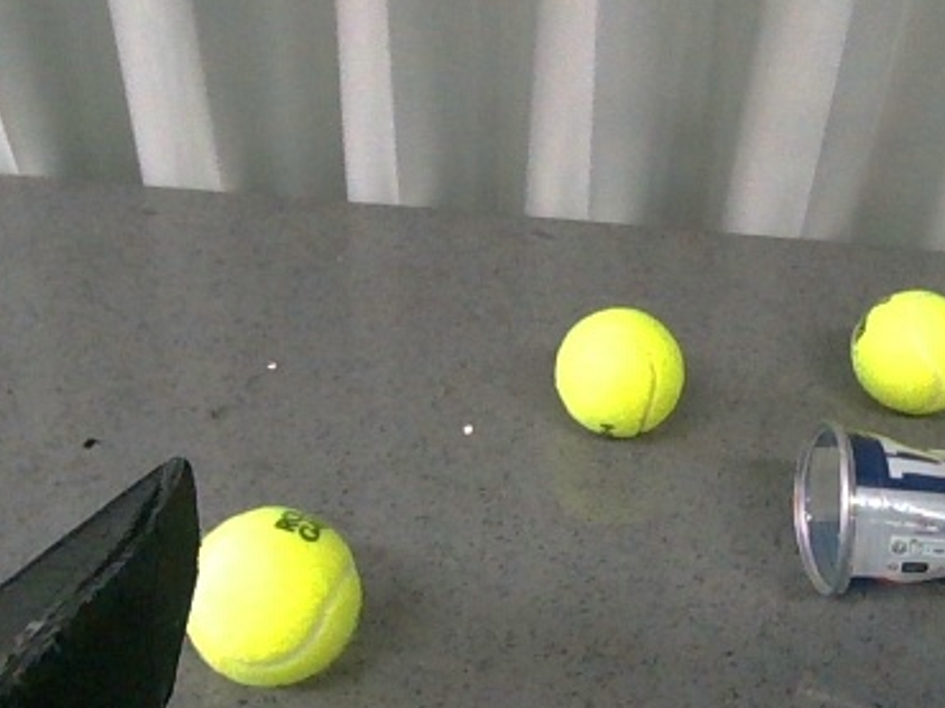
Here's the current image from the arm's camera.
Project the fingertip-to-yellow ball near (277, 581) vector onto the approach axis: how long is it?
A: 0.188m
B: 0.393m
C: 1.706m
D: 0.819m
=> A
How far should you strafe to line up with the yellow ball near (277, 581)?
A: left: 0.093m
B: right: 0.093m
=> A
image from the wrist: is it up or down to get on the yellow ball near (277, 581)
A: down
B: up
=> A
